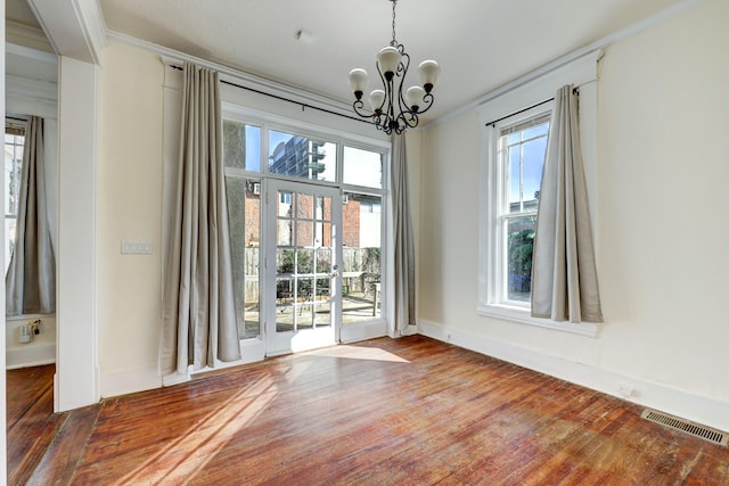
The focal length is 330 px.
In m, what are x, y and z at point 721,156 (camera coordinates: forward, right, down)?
(2.26, 2.46, -0.60)

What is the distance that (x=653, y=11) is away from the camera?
2494 mm

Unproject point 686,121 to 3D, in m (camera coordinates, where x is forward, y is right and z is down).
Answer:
(2.41, 2.37, -0.90)

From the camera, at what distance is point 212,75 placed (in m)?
3.05

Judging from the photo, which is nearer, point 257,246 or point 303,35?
point 303,35

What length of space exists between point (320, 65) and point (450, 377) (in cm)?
329

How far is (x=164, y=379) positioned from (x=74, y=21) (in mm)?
2734

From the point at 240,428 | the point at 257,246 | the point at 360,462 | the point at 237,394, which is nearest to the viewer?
the point at 360,462

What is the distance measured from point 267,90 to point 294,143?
2.01 ft

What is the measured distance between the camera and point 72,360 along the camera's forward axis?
2.45 m

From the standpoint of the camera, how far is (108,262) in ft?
8.95

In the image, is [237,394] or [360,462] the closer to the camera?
[360,462]

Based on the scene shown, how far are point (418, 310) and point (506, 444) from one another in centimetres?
268

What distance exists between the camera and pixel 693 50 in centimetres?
239

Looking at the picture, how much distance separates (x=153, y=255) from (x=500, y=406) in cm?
317

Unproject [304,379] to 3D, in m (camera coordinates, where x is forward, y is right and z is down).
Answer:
(3.03, -0.55, 1.26)

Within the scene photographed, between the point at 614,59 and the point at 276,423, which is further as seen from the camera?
the point at 614,59

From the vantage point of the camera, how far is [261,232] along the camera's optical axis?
11.7ft

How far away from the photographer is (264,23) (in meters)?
2.65

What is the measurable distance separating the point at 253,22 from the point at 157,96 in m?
1.10

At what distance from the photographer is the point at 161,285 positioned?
9.55ft

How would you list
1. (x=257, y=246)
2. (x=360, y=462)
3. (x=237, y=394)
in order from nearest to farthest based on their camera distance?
(x=360, y=462), (x=237, y=394), (x=257, y=246)

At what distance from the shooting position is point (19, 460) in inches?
74.2
